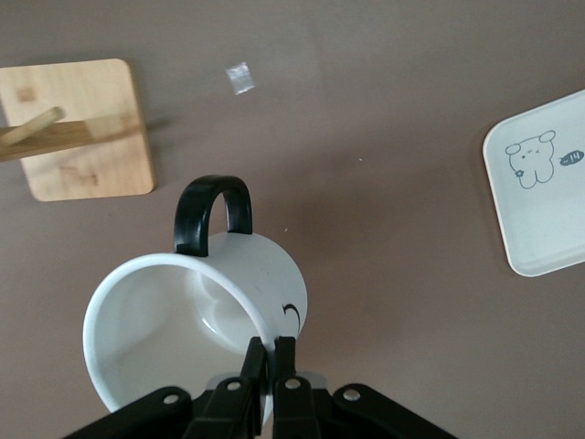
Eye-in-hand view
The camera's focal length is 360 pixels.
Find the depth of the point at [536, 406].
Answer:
Estimated at 56.3 cm.
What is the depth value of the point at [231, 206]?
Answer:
Depth: 17.5 cm.
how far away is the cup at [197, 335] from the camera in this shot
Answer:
It's 21.5 cm away.
